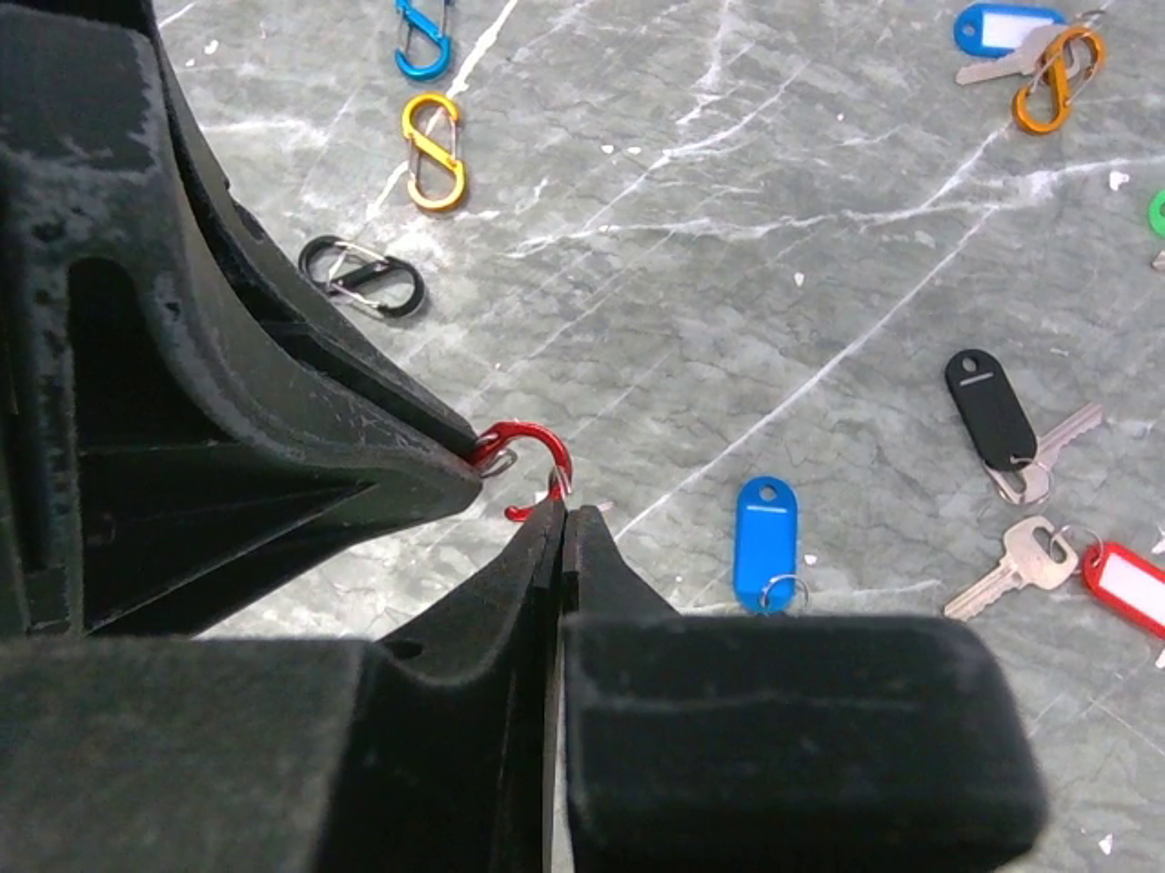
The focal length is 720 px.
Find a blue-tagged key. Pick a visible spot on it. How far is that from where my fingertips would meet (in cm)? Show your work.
Where the fingertips would meet: at (581, 512), depth ≈ 14.9 cm
Blue-tagged key: at (765, 519), depth ≈ 25.7 cm
Forward = object depth − fingertip depth = 25.7 − 14.9 = 10.8 cm
Right of the fingertips ≈ 6.4 cm
Down from the fingertips ≈ 1.5 cm
Total distance = √(forward² + right² + down²) = √(10.8² + 6.4² + 1.5²) = 12.6 cm
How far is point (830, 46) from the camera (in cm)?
30.2
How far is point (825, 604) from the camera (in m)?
0.25
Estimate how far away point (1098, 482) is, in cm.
26.4
